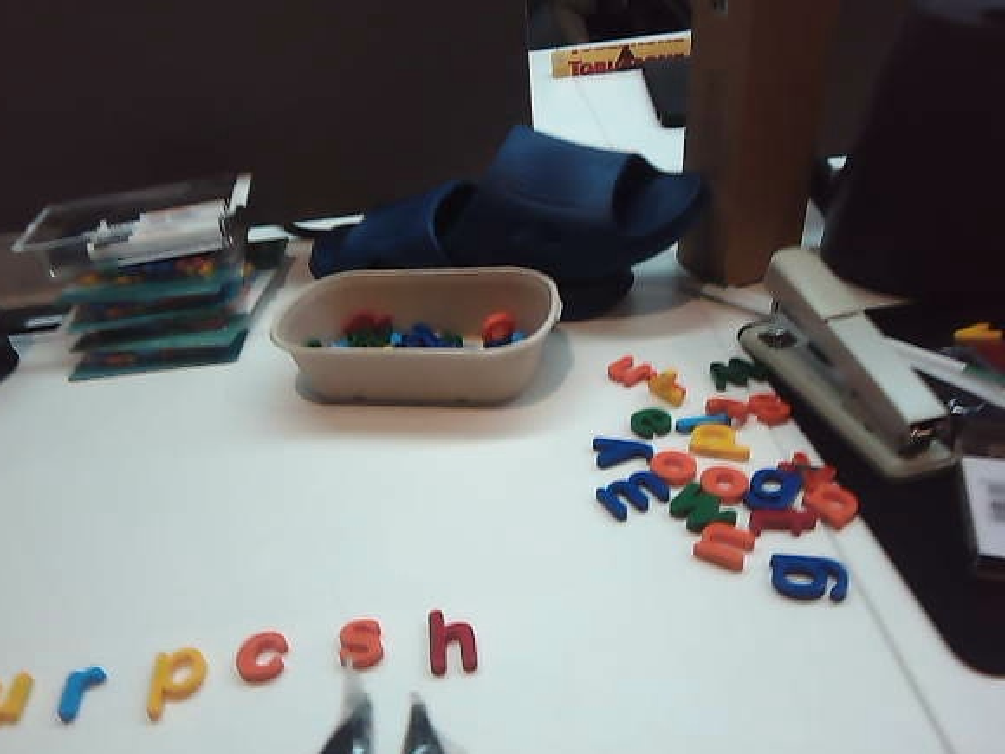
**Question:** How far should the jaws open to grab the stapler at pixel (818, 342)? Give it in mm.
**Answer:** 52 mm

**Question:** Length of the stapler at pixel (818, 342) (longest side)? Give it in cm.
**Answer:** 14.9 cm

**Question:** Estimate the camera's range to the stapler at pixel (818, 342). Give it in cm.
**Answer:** 45.3 cm

